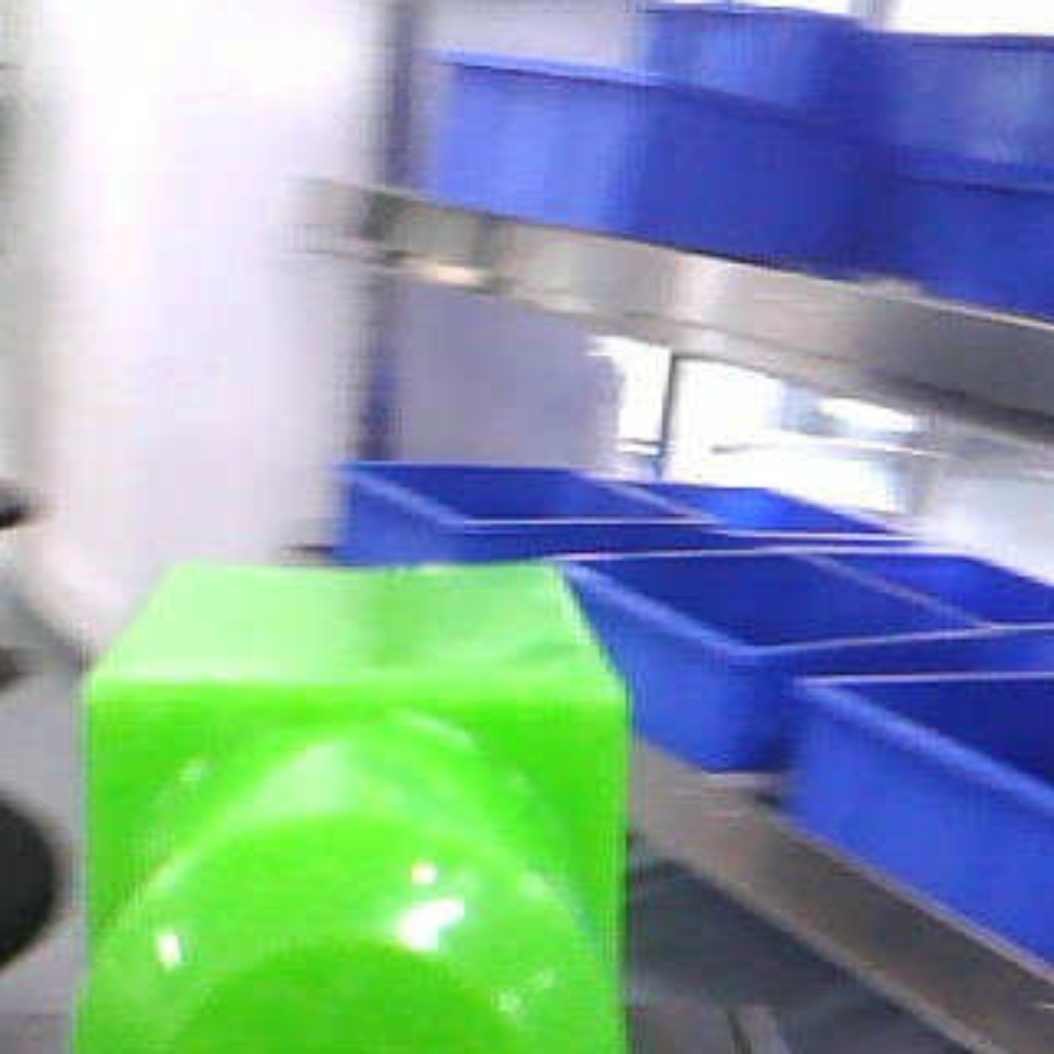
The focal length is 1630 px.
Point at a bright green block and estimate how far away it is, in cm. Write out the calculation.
Location: (347, 1039)
Endpoints: (77, 1038), (620, 1043)
Span in pixels = sqrt((620 - 77)**2 + (1043 - 1038)**2) = 543 px
Physical span ~ 2.8 cm
Distance from the camera = focal length * physical span / span in pixels = 1630 * 2.8 / 543 = 8.4 cm
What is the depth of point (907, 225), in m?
1.97
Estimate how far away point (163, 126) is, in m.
2.16
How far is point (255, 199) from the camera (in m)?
2.24
